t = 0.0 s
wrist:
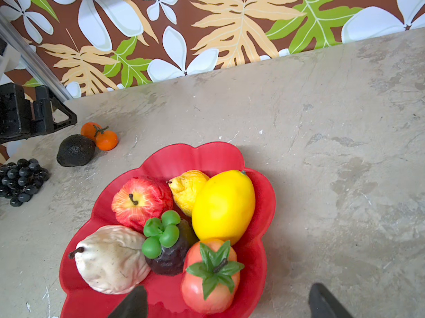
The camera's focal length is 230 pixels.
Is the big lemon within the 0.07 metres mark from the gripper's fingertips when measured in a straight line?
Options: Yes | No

No

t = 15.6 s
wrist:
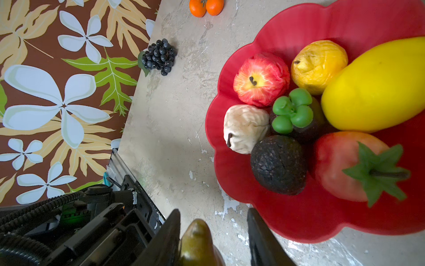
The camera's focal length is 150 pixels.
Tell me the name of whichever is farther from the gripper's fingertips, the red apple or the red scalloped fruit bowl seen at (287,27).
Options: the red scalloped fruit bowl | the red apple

the red scalloped fruit bowl

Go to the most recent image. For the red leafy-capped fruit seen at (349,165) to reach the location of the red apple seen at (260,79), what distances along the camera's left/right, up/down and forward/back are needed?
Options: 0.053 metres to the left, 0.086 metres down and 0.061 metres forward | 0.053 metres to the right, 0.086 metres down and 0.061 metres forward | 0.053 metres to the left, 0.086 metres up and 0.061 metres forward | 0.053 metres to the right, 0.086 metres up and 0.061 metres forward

0.053 metres to the left, 0.086 metres up and 0.061 metres forward

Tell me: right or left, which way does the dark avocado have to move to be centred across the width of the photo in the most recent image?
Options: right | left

left

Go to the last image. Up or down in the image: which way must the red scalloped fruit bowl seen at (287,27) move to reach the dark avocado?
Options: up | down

down

